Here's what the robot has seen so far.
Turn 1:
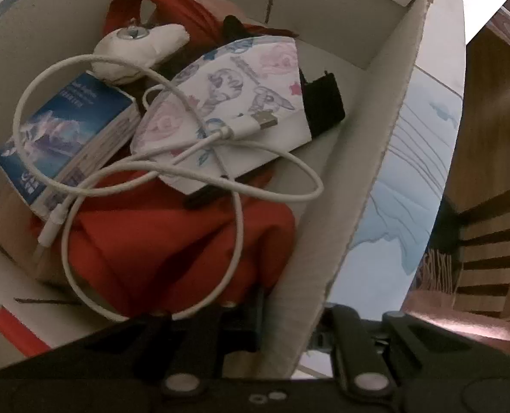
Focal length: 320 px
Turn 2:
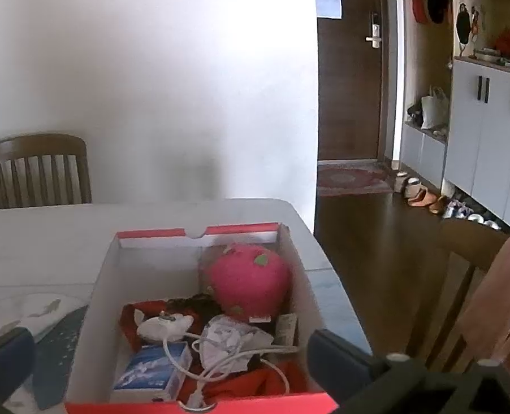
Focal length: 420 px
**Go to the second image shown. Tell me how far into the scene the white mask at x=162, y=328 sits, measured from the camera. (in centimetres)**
Maybe 39.8 centimetres.

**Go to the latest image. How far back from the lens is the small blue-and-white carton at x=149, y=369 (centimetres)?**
It's roughly 34.6 centimetres from the lens.

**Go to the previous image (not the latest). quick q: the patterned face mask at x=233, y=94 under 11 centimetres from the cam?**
No

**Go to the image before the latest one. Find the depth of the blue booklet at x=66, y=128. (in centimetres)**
The blue booklet at x=66, y=128 sits about 13.2 centimetres away.

